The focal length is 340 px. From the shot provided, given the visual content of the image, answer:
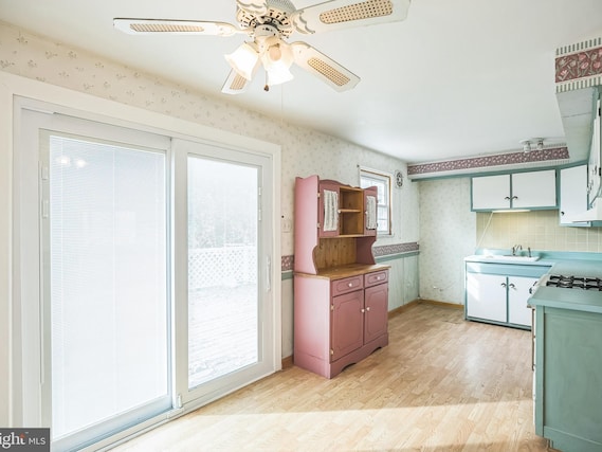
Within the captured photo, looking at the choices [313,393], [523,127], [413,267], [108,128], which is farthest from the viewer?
[413,267]

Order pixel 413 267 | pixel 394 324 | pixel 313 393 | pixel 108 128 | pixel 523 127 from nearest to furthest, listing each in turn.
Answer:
1. pixel 108 128
2. pixel 313 393
3. pixel 523 127
4. pixel 394 324
5. pixel 413 267

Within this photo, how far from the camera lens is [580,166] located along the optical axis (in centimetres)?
398

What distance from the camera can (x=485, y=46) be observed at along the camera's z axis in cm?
185

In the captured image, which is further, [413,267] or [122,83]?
[413,267]

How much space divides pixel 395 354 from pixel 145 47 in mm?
3387

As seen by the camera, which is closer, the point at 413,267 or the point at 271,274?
the point at 271,274

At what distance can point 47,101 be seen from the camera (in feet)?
6.21

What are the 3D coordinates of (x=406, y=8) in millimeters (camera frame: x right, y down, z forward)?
(320, -654, 1020)

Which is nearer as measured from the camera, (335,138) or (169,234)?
(169,234)

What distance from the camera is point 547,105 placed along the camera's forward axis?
9.04 ft

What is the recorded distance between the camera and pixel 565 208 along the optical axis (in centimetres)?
412

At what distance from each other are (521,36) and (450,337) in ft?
11.0

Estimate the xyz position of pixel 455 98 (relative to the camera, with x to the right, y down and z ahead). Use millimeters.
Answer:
(1217, -999, 2648)

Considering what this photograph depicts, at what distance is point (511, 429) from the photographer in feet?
7.23

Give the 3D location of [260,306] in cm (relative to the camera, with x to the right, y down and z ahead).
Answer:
(-35, 72, 308)

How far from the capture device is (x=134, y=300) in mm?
2327

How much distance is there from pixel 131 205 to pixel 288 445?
1816 mm

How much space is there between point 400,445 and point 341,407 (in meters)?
0.56

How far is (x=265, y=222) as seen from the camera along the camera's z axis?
3.09m

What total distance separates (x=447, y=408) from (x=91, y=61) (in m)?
3.30

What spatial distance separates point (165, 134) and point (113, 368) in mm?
1571

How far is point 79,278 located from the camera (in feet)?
6.81
